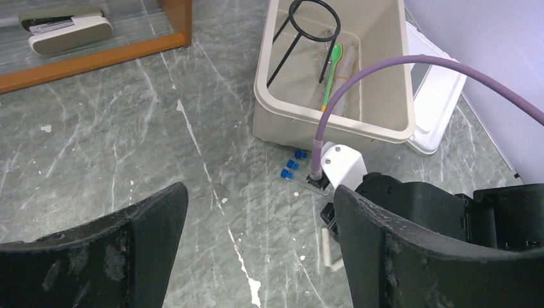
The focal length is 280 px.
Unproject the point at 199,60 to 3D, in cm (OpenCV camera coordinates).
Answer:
(-12.3, -16.3, 47.5)

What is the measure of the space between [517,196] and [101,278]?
263 millimetres

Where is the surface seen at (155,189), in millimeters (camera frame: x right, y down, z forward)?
(-161, 47, 385)

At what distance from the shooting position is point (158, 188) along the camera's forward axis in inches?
15.22

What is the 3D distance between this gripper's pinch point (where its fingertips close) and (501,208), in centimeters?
19.4

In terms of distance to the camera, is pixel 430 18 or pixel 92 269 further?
pixel 430 18

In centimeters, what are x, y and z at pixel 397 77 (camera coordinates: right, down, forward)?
(18.6, -11.5, 40.5)

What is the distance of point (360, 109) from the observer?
0.48 metres

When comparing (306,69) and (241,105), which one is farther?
(306,69)

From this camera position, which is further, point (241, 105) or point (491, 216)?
point (241, 105)

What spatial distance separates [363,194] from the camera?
0.24 m

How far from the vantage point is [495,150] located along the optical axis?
599 mm

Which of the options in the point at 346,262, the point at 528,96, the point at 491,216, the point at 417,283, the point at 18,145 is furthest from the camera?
the point at 528,96

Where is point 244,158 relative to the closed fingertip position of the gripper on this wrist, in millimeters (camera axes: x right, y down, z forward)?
(-37, -13, 286)

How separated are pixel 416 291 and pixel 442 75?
0.67m

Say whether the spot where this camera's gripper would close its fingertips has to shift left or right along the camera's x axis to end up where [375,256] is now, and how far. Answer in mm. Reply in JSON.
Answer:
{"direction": "right", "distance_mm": 40}

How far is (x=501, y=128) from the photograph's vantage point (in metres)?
0.63

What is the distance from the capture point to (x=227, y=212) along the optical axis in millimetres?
400

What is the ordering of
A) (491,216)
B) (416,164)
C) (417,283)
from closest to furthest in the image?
(417,283)
(491,216)
(416,164)

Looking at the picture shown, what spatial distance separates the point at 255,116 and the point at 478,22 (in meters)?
0.58

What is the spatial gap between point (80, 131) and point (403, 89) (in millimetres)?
456

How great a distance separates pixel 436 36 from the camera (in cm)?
69.7

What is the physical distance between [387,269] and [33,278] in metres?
0.09

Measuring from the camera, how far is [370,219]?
0.09 m

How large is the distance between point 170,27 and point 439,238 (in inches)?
20.62

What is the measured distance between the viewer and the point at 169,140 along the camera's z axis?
1.356 ft

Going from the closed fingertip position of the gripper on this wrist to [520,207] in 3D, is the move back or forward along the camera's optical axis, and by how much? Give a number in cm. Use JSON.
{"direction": "forward", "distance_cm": 5.0}
